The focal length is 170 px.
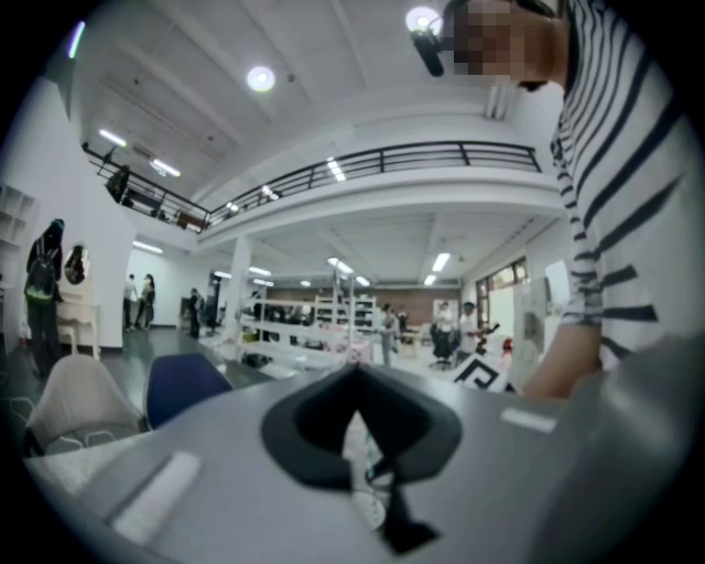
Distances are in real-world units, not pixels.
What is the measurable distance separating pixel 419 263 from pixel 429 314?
8.496 feet

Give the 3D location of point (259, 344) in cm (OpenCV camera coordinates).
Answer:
(-181.6, 124.8, 290.9)

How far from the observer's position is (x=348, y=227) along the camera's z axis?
10.036ft

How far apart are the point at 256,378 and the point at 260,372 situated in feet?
0.710

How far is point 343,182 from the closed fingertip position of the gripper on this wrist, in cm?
248.0

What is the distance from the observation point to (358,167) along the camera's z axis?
8.057 feet

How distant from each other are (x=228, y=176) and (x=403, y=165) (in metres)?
5.432

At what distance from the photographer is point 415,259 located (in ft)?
14.543

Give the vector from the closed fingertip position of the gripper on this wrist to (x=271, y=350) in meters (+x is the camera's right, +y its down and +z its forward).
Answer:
(-1.376, 1.142, 2.443)

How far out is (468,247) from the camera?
3394 millimetres

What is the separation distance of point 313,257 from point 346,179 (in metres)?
2.674

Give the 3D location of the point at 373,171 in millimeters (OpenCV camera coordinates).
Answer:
(359, -1766, 2365)

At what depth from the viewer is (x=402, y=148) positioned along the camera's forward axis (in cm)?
216.7

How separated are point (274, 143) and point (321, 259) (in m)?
3.548

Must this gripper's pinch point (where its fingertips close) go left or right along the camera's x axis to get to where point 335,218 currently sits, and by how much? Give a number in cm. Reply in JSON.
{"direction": "left", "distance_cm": 23.6}

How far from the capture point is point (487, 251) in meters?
3.462

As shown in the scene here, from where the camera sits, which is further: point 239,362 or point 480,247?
point 480,247

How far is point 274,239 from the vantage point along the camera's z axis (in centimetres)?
363.9

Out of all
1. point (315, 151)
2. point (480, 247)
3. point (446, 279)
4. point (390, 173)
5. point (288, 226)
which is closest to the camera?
point (390, 173)

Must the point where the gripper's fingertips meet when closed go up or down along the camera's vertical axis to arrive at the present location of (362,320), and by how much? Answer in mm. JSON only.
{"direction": "down", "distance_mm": 1635}

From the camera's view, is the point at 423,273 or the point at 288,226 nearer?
the point at 288,226

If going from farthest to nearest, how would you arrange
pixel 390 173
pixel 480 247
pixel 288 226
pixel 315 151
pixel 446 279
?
pixel 446 279
pixel 315 151
pixel 480 247
pixel 288 226
pixel 390 173

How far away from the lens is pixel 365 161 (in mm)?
2371

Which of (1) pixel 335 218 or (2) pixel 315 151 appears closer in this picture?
(1) pixel 335 218

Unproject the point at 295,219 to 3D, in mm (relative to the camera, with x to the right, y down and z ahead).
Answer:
(-853, -940, 2380)

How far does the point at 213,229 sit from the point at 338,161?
3.329 metres

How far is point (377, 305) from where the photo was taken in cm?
697.3
